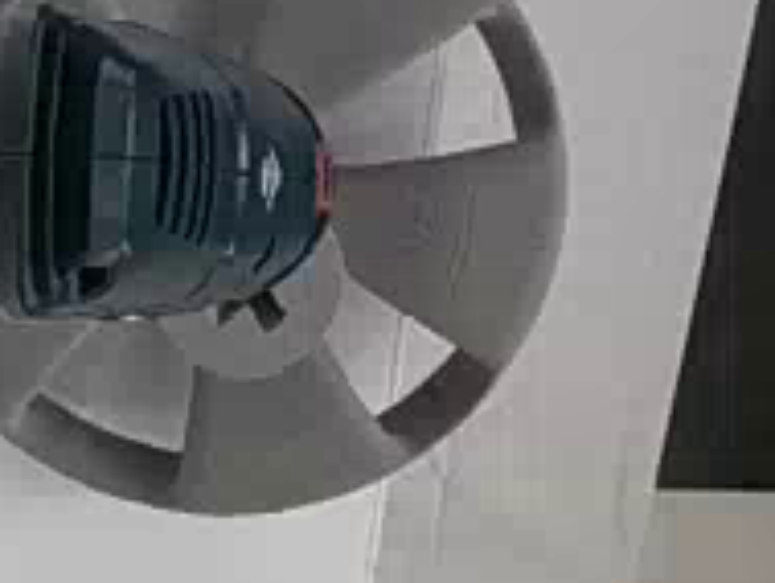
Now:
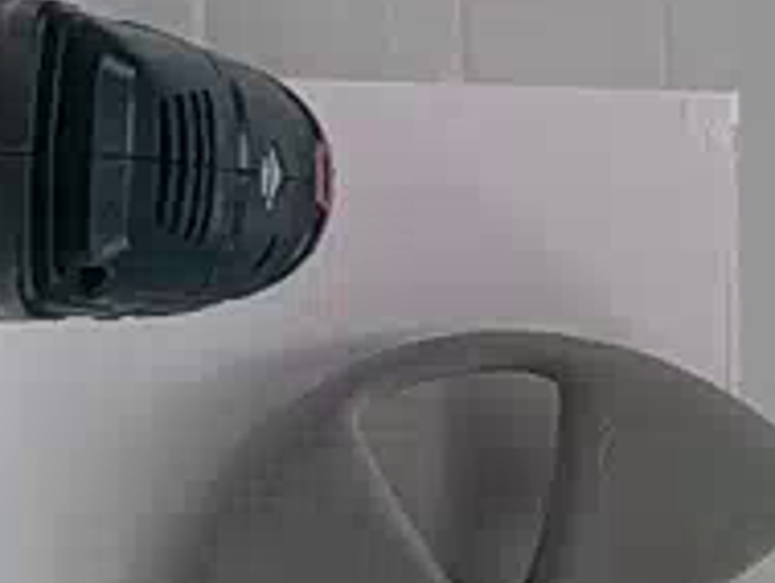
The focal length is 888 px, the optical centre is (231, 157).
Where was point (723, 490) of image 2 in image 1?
out of view
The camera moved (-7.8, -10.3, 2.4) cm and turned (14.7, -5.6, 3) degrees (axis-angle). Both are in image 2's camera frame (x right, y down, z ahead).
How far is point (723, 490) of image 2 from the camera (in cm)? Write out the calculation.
In image 1: out of view, so can't triangulate
Depth by eye ≈ 31.5 cm
